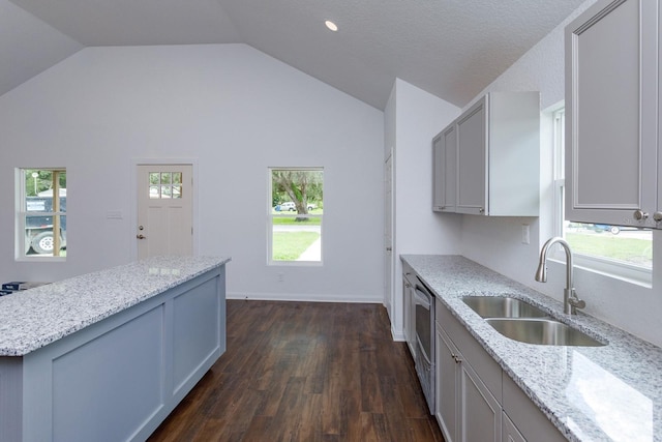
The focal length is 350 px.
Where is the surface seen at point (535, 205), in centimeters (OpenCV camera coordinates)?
(125, -9, 216)

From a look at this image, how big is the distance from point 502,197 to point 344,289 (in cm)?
327

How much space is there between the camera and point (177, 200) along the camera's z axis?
17.4ft

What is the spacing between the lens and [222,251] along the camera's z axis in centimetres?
521

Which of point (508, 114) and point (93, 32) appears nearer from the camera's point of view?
point (508, 114)

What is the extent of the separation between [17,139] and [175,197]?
8.76 feet

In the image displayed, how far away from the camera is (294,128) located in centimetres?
511

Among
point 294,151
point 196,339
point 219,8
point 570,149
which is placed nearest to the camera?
point 570,149

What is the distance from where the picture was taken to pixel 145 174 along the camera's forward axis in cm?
531

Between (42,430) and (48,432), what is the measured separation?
0.03m

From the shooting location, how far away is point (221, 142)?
17.1ft

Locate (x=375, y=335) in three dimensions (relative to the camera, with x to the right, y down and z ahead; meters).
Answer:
(0.48, 1.22, 3.76)

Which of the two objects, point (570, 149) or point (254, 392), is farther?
point (254, 392)

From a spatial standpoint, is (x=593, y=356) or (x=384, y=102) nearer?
(x=593, y=356)

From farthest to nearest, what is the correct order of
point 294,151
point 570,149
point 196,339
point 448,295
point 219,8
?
point 294,151
point 219,8
point 196,339
point 448,295
point 570,149

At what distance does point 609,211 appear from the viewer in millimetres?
1011

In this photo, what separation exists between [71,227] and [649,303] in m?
6.59

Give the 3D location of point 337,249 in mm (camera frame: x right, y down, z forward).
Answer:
(97, 419, 5113)

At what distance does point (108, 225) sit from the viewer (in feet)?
17.6

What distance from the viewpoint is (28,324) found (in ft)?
4.50

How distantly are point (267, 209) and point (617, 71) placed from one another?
4549mm

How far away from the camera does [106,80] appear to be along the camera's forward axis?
532 centimetres

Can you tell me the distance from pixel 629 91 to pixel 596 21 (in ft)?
0.94
